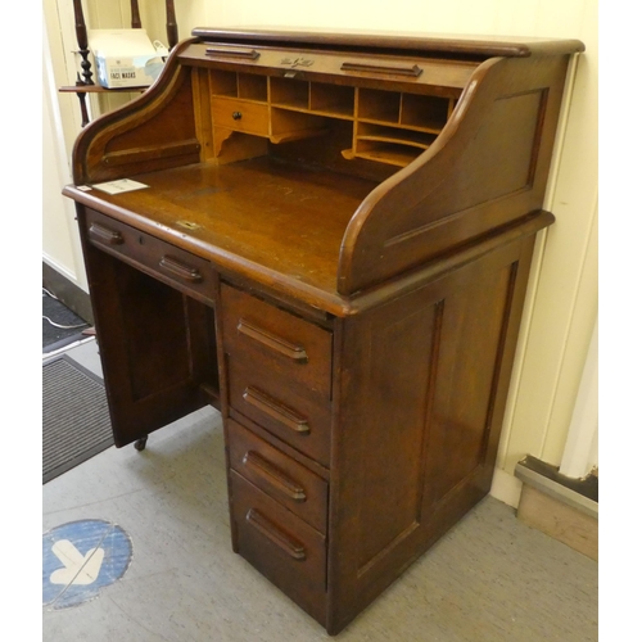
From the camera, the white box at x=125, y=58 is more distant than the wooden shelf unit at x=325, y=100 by 1.4 ft.
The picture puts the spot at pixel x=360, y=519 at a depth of 6.3 ft.
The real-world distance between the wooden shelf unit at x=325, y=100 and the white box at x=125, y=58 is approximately 2.3 ft.
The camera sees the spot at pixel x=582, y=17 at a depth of 6.0 ft.
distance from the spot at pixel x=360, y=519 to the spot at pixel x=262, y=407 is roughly 1.0 ft
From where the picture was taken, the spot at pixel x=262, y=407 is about 6.1 ft away.
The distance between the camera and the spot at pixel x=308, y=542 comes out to 6.3 ft.
